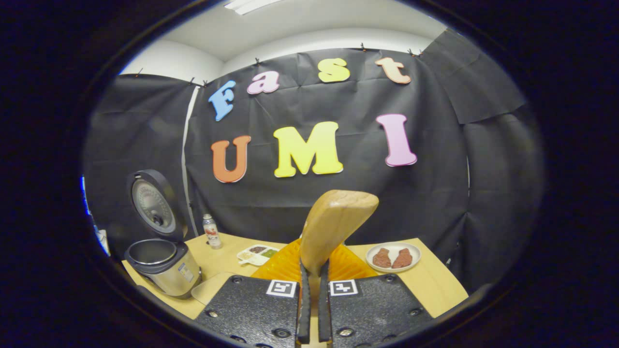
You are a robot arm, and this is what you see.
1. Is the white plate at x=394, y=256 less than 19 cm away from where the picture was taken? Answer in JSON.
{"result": false}
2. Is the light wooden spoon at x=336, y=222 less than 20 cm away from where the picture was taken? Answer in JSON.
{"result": true}
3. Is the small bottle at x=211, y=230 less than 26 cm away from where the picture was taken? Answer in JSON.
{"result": false}
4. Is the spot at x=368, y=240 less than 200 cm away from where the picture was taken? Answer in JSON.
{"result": true}
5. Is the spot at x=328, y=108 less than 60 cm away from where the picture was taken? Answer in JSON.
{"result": false}
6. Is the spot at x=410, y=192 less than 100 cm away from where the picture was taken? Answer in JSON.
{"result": true}
